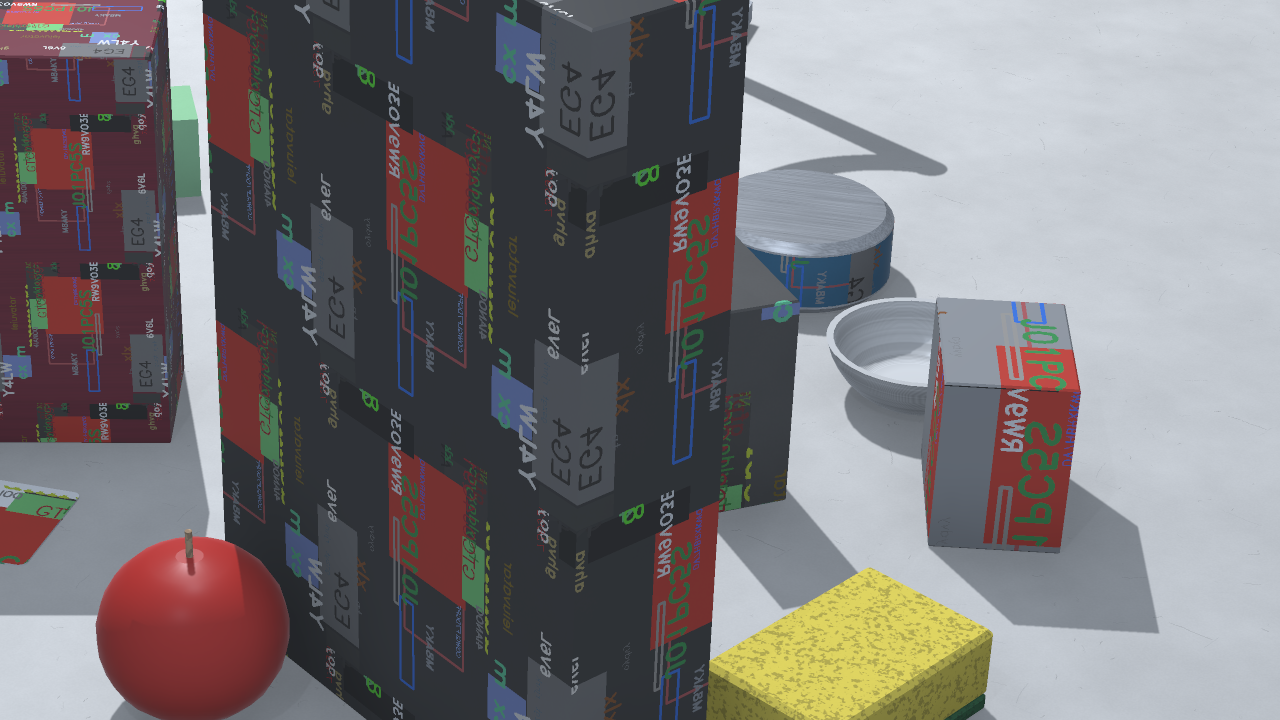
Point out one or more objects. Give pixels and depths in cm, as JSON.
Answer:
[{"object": "box", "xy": [999, 425], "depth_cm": 105.3}]

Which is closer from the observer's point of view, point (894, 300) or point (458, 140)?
point (458, 140)

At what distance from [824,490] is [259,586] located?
0.871ft

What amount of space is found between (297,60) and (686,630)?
0.22 meters

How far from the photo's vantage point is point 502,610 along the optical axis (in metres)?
0.88

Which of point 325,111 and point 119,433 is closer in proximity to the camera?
point 325,111

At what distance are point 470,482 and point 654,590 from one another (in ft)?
0.22

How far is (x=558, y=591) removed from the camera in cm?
85.1

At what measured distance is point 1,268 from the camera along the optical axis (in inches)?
42.71

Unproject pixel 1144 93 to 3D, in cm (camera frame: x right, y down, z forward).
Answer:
(26.9, -14.2, 148.0)

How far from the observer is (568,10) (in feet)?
2.52

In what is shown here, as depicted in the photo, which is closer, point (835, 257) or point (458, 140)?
point (458, 140)

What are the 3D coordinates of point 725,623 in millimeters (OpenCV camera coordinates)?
(32, 98, 1030)

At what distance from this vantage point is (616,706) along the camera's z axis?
0.88 meters

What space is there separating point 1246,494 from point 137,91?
0.47 metres

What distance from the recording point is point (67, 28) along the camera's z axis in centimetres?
106.7

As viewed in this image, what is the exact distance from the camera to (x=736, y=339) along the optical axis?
1.06m

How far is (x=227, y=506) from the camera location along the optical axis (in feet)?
3.28
